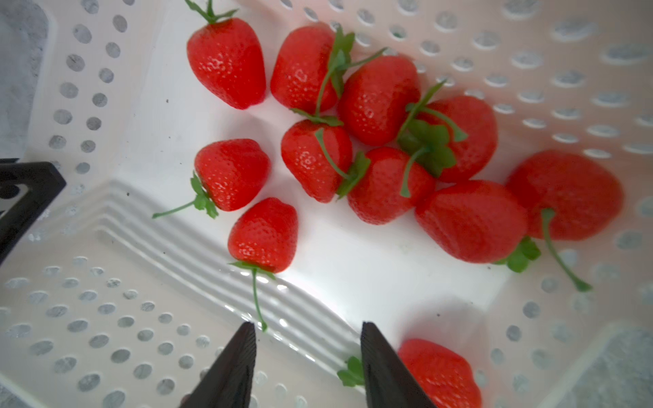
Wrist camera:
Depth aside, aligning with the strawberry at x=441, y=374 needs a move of 3.1 inches right and 2.5 inches down.
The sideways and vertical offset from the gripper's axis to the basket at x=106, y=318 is 5.5 inches left and 1.8 inches down.
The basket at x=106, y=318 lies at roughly 6.1 inches from the camera.
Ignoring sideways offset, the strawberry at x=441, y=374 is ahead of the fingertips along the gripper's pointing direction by 0.8 inches.
